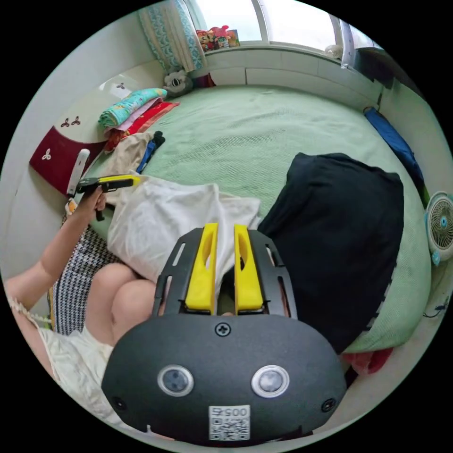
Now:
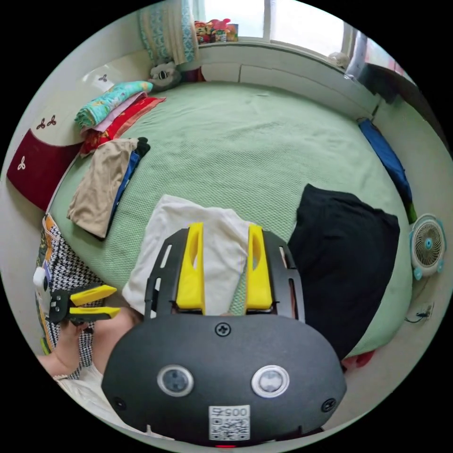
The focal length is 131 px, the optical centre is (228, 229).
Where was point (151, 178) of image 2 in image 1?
[164, 160]
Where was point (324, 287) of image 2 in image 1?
[314, 231]
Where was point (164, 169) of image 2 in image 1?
[175, 153]
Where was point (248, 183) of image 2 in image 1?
[244, 157]
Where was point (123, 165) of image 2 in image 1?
[142, 150]
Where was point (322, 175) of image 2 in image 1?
[317, 148]
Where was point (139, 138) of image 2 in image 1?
[156, 132]
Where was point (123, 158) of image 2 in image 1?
[141, 145]
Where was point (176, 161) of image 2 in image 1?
[185, 147]
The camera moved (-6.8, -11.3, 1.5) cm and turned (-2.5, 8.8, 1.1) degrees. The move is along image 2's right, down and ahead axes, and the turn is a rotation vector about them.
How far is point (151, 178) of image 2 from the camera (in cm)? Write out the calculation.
Same point in image 1: (164, 160)
Lens distortion: too large to triangulate
Estimated depth ≈ 37.0 cm
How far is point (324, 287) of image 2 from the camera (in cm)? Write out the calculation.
Same point in image 1: (314, 231)
Lens distortion: too large to triangulate
Estimated depth ≈ 19.1 cm
